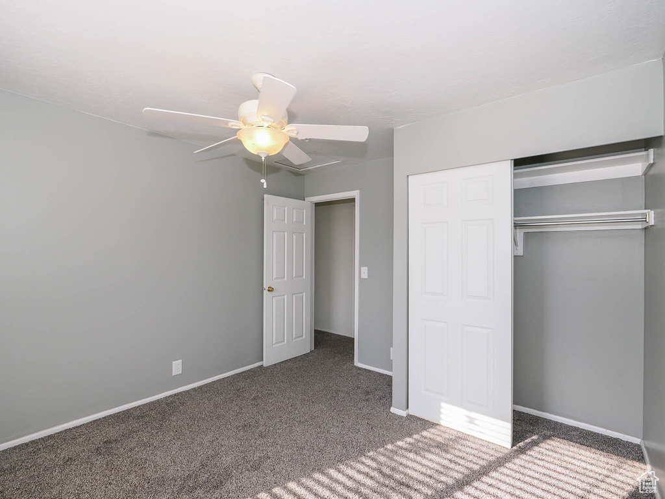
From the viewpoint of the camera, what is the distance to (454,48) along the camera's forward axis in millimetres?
1814

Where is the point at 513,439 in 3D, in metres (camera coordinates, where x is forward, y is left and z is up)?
(2.51, -1.31, -1.37)

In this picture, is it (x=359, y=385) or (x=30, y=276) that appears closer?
(x=30, y=276)

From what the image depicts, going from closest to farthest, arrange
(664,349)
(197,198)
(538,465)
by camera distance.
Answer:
(664,349)
(538,465)
(197,198)

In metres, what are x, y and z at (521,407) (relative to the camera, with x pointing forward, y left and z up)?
(2.91, -1.58, -1.32)

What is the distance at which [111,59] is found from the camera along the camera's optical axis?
193cm

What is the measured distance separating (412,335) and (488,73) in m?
1.96

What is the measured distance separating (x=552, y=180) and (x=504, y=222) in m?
0.67

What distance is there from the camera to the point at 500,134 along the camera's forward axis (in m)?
2.43

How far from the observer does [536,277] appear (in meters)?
2.84

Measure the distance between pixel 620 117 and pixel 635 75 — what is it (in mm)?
230

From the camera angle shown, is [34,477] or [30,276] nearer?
[34,477]

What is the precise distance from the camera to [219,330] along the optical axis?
3.68m

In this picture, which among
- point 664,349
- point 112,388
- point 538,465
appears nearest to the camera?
point 664,349

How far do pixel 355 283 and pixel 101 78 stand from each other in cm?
308

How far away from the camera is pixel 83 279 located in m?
2.69

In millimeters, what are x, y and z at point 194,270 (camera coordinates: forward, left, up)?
(3439, 1365, -209)

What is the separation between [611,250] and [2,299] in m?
4.23

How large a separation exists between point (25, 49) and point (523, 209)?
346 centimetres

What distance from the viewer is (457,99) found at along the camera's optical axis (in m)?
2.41

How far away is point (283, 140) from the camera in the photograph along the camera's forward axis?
2033mm

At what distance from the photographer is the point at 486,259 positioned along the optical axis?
2.51 m

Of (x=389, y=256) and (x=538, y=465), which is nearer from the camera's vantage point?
(x=538, y=465)
